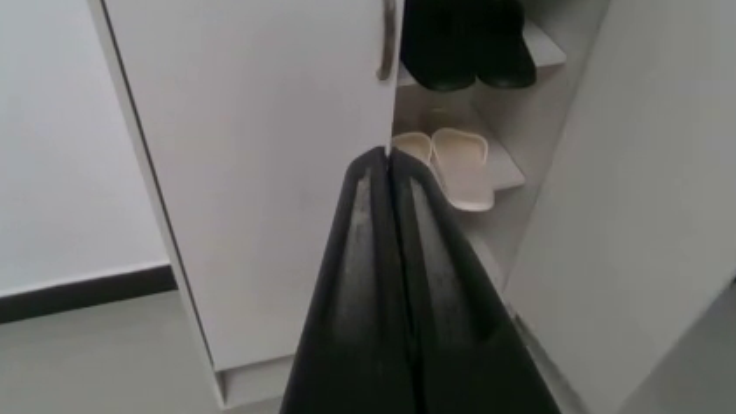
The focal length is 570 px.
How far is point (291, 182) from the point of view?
0.57 meters

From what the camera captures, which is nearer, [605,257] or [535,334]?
[605,257]

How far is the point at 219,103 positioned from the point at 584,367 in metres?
0.65

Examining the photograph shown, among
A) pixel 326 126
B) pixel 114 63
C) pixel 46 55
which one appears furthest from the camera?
pixel 46 55

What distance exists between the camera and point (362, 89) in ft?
1.71

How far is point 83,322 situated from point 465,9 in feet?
2.64

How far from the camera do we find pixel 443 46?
0.64 meters

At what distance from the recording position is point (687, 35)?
1.755ft

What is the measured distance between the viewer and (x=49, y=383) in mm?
913

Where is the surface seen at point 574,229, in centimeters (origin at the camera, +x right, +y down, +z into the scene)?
(26.4, 2.9, 76.0)

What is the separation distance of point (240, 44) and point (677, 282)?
520 mm

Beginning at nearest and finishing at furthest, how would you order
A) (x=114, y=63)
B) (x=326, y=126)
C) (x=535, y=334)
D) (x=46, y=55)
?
(x=114, y=63) → (x=326, y=126) → (x=46, y=55) → (x=535, y=334)

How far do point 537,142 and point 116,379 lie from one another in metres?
0.75

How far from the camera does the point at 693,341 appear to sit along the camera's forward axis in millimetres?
1056

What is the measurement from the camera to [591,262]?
75.5 centimetres

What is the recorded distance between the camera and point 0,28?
2.104ft

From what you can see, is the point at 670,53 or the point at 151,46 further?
the point at 670,53

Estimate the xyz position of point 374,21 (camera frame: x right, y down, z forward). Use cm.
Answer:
(0.5, -15.3, 47.4)

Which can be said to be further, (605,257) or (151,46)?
(605,257)

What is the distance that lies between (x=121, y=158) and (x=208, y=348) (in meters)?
0.30

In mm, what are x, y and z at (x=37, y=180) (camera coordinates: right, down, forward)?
(-471, -37, 799)

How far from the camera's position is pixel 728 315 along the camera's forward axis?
3.616ft

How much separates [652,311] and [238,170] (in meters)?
0.50
